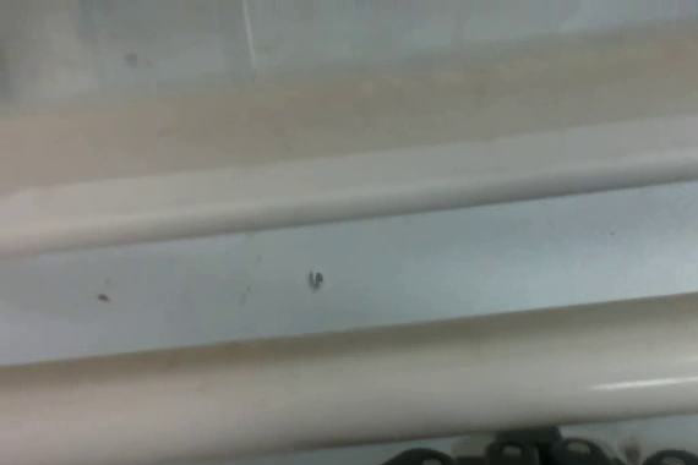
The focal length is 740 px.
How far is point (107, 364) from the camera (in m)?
0.147
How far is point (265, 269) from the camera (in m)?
0.279
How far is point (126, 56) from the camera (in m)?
0.309
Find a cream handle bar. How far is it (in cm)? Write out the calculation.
Position in the image: (392, 382)
Edges: (387, 330), (397, 439)
Size in the image = √((397 - 387)² + (439 - 330)²) = 109 px
True size ≈ 2.1 cm
Distance from the camera = focal length × true size / size in the image = 740 × 2.1 / 109 = 14.3 cm
